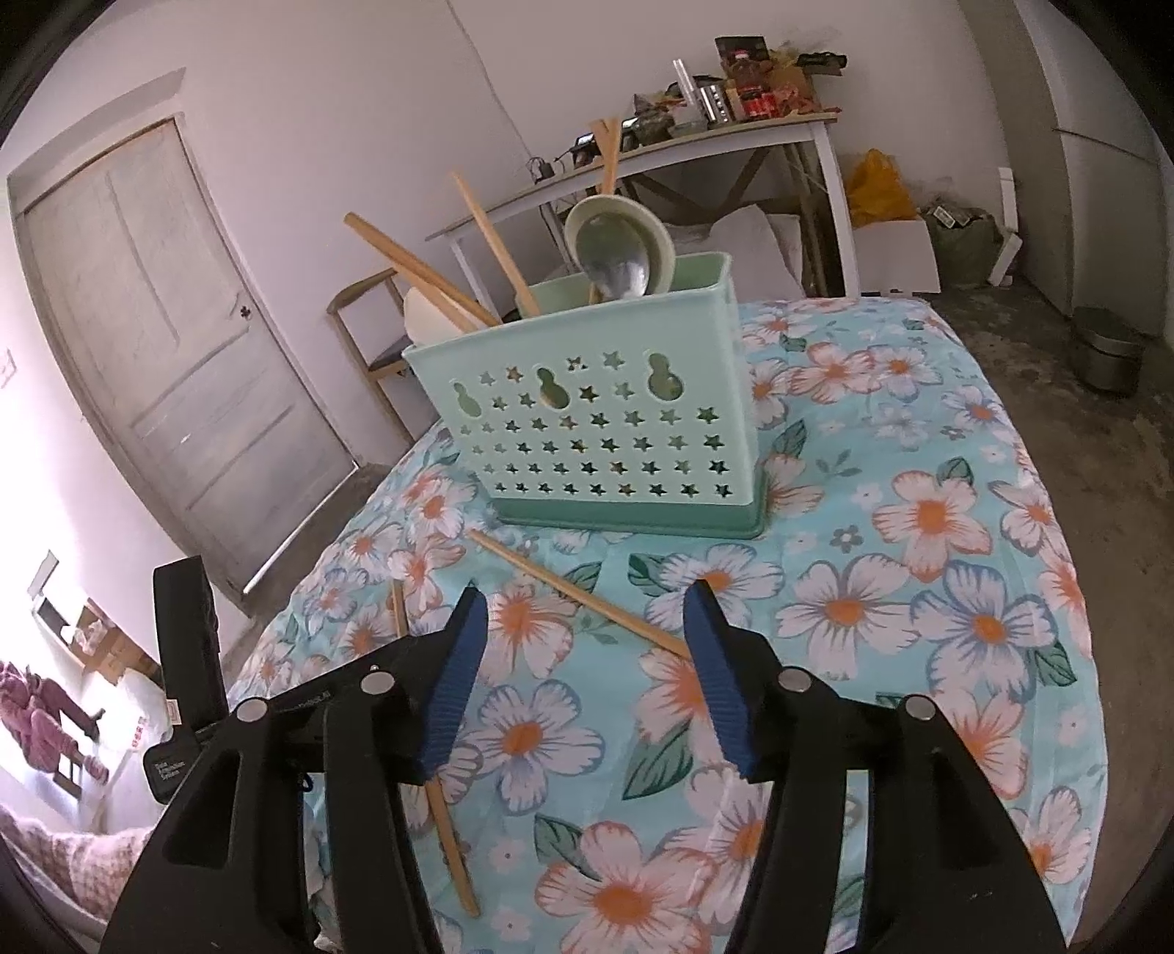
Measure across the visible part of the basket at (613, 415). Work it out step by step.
Actual size ≈ 15.2 cm
Opposite edges: (562, 278), (602, 529)
Apparent size = √((602 - 562)² + (529 - 278)²) = 254 px
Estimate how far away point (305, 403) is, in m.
1.619
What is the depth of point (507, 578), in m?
0.267
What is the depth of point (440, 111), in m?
1.646
